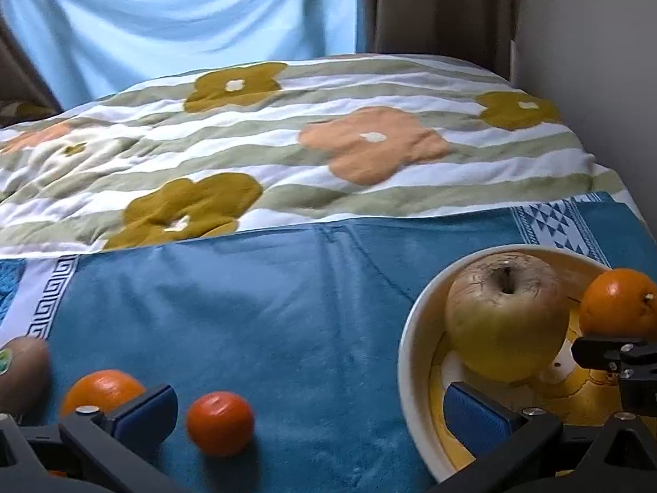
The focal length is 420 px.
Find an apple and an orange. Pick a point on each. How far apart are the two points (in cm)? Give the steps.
Apple: at (508, 305), depth: about 19.8 cm
Orange: at (219, 418), depth: about 20.8 cm
Gap across the image: about 16.0 cm
Depth gap = 20.8 - 19.8 = 1.0 cm
Distance = sqrt(gap across the image^2 + depth gap^2) = sqrt(16.0^2 + 1.0^2) = 16.0 cm
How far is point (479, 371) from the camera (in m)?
0.21
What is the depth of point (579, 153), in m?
0.66
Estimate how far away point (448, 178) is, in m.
0.70
